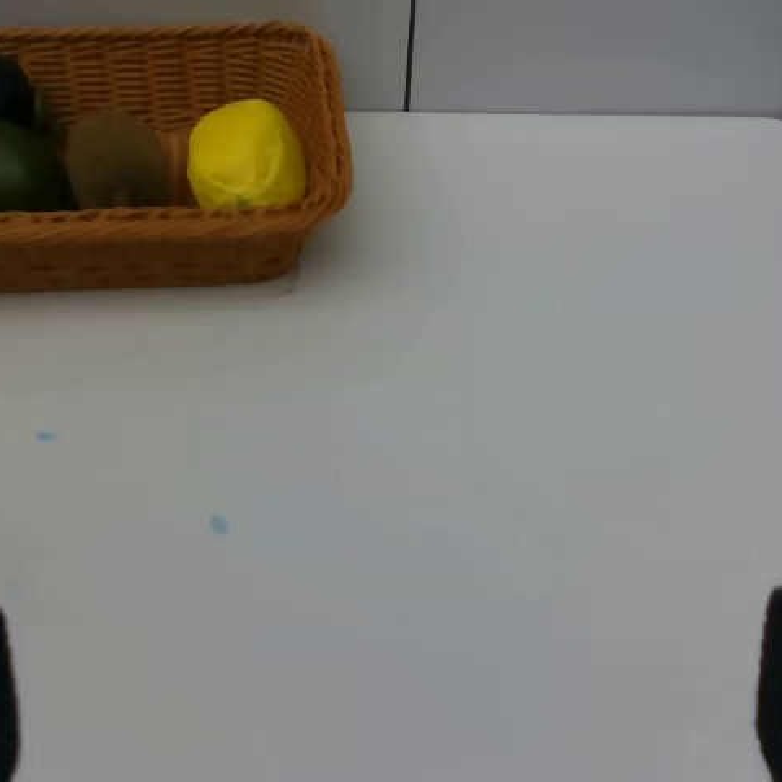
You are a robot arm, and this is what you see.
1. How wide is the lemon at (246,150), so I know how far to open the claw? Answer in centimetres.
approx. 5.4 centimetres
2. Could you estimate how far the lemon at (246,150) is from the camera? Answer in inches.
approx. 18.3 inches
